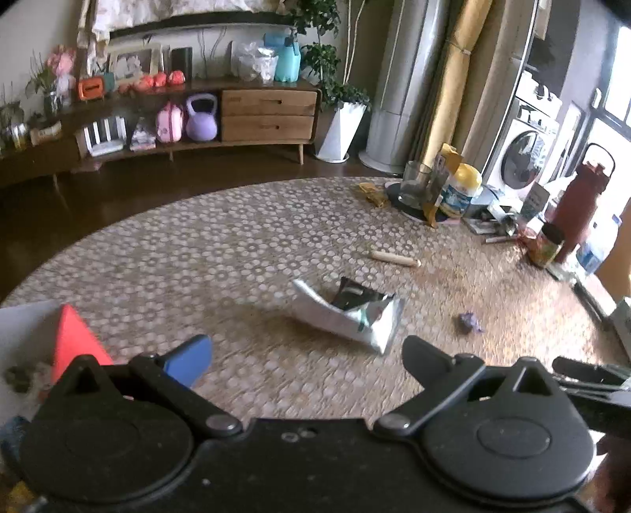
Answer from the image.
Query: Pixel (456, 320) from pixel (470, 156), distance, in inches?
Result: roughly 58.4 inches
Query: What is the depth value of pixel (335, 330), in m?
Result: roughly 0.297 meters
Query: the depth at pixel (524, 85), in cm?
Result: roughly 111.6 centimeters
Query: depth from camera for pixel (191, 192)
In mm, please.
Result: roughly 1330 millimeters
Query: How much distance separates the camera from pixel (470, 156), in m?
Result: roughly 1.433 meters
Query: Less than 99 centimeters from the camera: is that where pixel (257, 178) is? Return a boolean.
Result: false
